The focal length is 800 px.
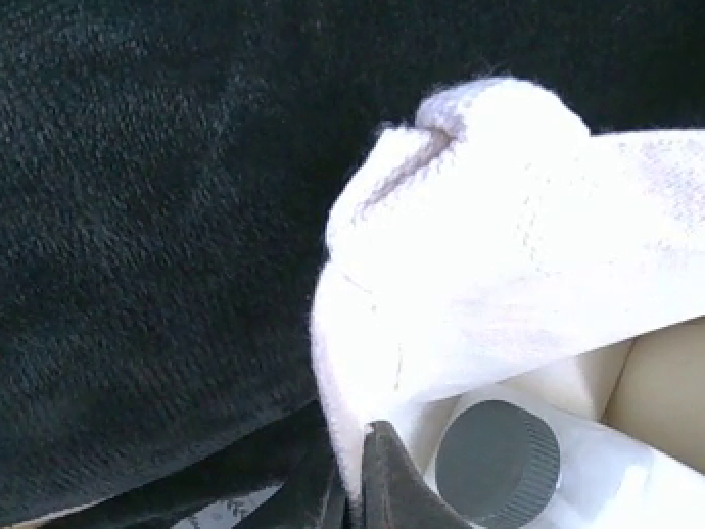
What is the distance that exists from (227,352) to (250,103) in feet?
0.202

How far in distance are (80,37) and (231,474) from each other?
0.528 ft

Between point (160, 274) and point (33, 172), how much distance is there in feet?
0.100

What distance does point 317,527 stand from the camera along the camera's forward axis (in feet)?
0.295

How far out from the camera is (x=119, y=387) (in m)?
0.173

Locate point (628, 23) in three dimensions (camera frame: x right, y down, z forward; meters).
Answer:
(0.054, -0.047, 0.157)

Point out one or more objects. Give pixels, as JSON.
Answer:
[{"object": "dark-capped white bottle", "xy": [499, 460]}]

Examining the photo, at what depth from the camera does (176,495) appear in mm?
250

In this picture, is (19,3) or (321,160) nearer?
(19,3)

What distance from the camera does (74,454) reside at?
187 mm

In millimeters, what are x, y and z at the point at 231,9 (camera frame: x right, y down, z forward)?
(-19, -41, 132)

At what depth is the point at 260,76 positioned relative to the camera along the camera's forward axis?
0.139 m

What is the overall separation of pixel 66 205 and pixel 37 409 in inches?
2.10

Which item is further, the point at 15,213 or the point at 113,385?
the point at 113,385

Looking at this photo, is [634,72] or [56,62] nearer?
[56,62]

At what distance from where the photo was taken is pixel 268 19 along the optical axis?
0.442 ft

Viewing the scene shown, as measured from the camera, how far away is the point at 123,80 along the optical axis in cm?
13.2

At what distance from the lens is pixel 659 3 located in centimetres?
15.7
